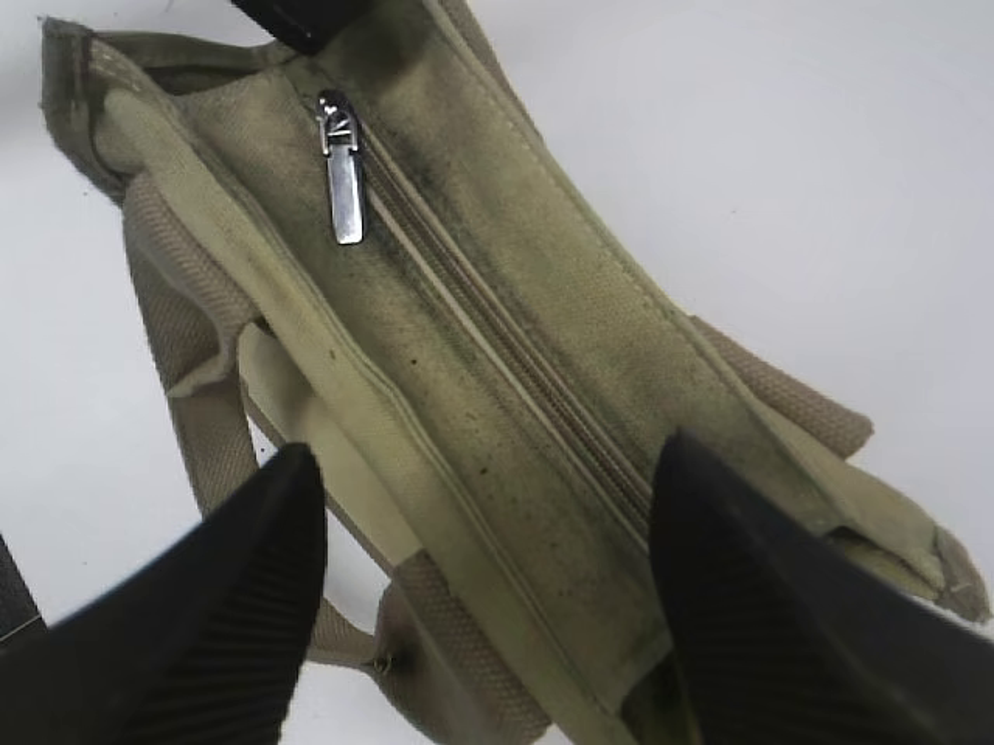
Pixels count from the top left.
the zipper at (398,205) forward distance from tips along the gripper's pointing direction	0.069 metres
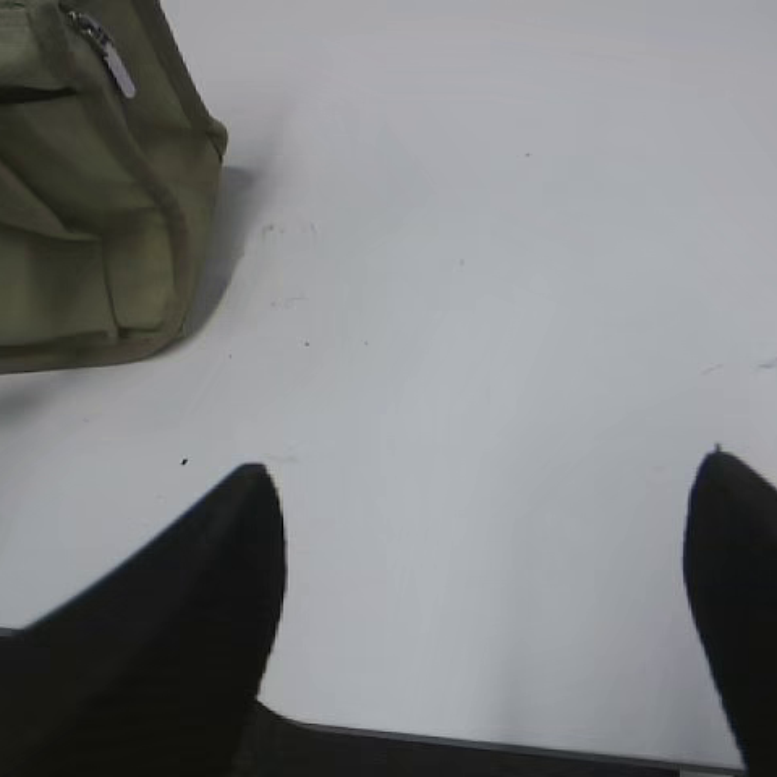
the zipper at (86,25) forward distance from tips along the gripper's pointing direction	0.261 metres
